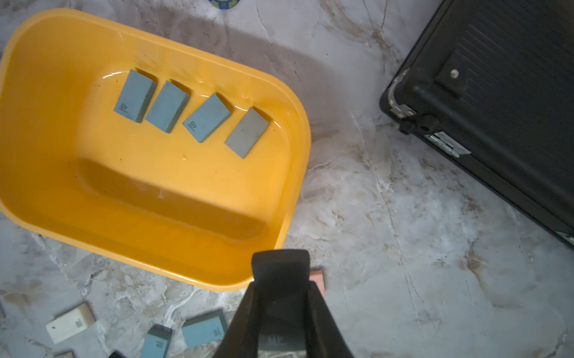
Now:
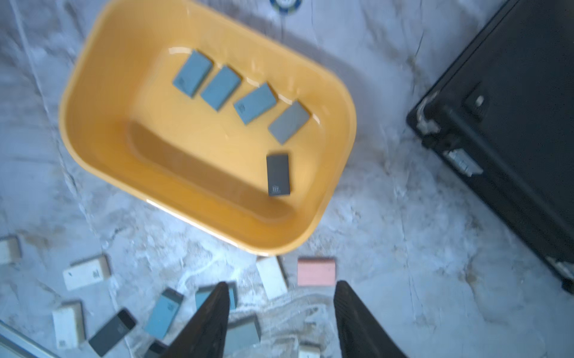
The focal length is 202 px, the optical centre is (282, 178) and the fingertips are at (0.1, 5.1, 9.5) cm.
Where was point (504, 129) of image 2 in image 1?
[487, 102]
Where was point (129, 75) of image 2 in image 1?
[64, 111]
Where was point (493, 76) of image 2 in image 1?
[467, 41]
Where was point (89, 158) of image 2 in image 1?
[32, 217]
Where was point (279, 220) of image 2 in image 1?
[253, 239]
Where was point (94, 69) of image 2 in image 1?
[16, 116]
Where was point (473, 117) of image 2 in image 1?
[450, 94]
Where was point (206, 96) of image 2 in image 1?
[153, 119]
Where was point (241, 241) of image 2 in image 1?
[205, 278]
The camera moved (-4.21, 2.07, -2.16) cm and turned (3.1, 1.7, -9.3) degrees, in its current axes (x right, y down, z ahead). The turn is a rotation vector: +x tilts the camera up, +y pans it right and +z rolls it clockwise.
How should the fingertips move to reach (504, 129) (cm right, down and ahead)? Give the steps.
Match in image 1: (487, 102)
Lens distortion: small
With the camera's turn undone = (487, 102) rotated by (-3.1, -1.7, 9.3) degrees = (481, 148)
Disparity in x = 481 - 504 = -23 px
Pixels from centre = 481 - 282 = 199 px
Depth = (focal length * move right - pixels from centre * move ahead) / disparity = (202 * (-4.21) - 199 * (-2.16)) / (-23) = (-850.42 - (-429.84)) / (-23) = -420.58 / (-23) = 18.3 cm
Right of the camera ~ 20.2 cm
Down from the camera ~ -4.1 cm
Offset = (right, down, depth) - fingertips = (20.2, -4.1, 18.3) - (0.1, 5.1, 9.5) = (20.1, -9.2, 8.8) cm
Between the fingers? no
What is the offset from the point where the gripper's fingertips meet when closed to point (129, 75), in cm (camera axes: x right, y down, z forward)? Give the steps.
Match in image 1: (64, 111)
Lens distortion: small
With the camera's turn undone = (64, 111) rotated by (-3.1, -1.7, 9.3) degrees = (69, 86)
Disparity in x = 69 - 129 = -60 px
Pixels from centre = 69 - 282 = -213 px
Depth = (focal length * move right - pixels from centre * move ahead) / disparity = (202 * (-4.21) - (-213) * (-2.16)) / (-60) = (-850.42 - 460.08) / (-60) = -1310.5 / (-60) = 21.8 cm
Right of the camera ~ -16.6 cm
Down from the camera ~ -10.4 cm
Offset = (right, down, depth) - fingertips = (-16.6, -10.4, 21.8) - (0.1, 5.1, 9.5) = (-16.7, -15.5, 12.3) cm
Between the fingers? no
